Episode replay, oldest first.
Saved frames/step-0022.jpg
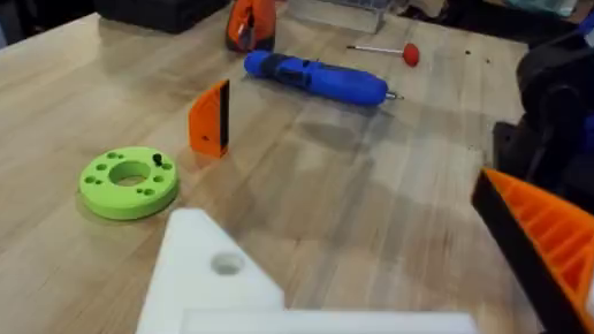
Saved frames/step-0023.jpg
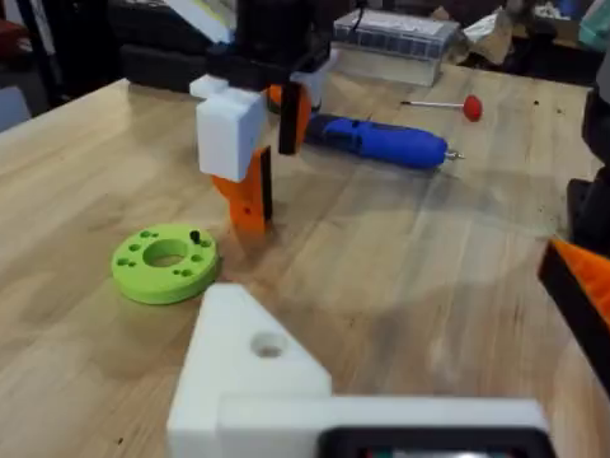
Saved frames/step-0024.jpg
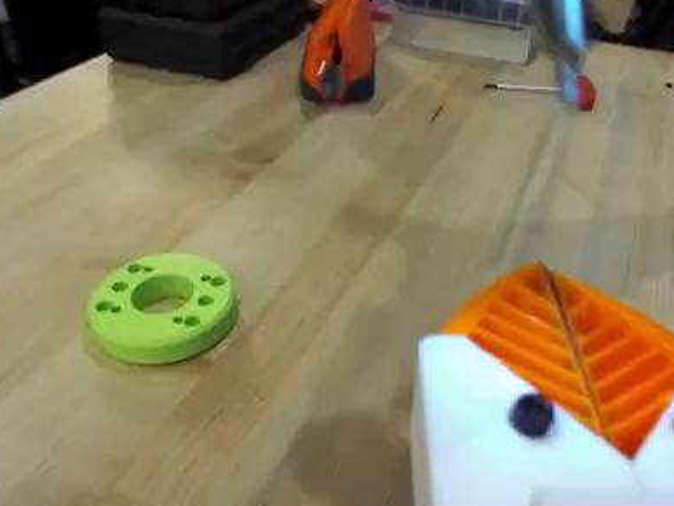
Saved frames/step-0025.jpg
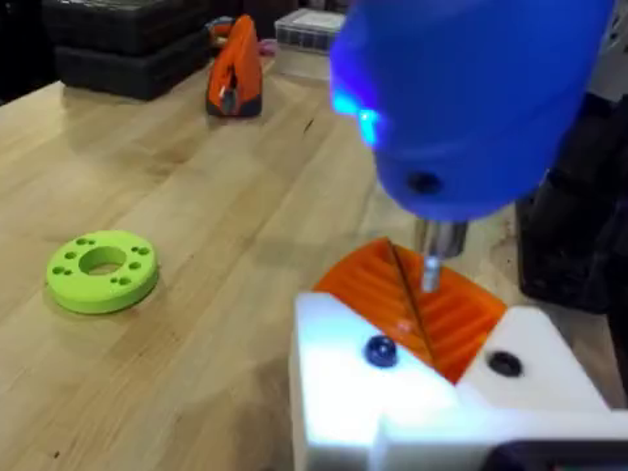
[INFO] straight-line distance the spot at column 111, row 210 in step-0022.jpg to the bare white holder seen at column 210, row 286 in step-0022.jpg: 10.7 inches
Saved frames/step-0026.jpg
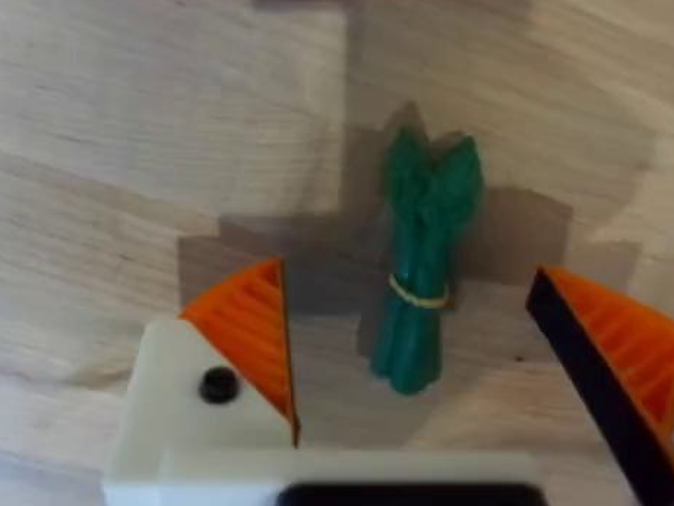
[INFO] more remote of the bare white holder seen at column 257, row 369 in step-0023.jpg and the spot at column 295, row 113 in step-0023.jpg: the spot at column 295, row 113 in step-0023.jpg
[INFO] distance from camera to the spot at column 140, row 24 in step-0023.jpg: 28.0 inches
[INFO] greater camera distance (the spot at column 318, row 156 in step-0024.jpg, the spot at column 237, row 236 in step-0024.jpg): the spot at column 318, row 156 in step-0024.jpg
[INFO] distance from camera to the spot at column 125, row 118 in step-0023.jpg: 26.4 inches
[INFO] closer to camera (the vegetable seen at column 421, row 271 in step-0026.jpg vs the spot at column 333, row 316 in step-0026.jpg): the vegetable seen at column 421, row 271 in step-0026.jpg
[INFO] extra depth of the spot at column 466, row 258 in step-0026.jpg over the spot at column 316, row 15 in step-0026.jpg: 1.7 inches
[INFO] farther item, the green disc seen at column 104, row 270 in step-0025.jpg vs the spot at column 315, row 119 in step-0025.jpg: the spot at column 315, row 119 in step-0025.jpg
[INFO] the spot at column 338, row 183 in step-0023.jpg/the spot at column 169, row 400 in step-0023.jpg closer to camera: the spot at column 169, row 400 in step-0023.jpg
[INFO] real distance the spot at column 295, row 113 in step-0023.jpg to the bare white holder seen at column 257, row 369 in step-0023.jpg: 11.2 inches
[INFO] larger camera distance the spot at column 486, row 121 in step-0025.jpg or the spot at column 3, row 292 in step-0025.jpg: the spot at column 3, row 292 in step-0025.jpg
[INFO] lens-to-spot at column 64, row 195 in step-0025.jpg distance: 19.3 inches
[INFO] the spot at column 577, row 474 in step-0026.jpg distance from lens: 10.7 inches
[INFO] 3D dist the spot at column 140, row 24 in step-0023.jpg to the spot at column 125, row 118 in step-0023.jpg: 6.1 inches
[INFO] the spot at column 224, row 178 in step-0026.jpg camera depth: 7.3 inches
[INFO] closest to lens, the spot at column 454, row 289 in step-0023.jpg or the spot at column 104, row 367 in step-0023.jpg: the spot at column 104, row 367 in step-0023.jpg
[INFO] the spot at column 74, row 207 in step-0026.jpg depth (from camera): 7.2 inches
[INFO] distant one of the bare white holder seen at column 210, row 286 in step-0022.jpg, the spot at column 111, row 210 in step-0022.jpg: the spot at column 111, row 210 in step-0022.jpg
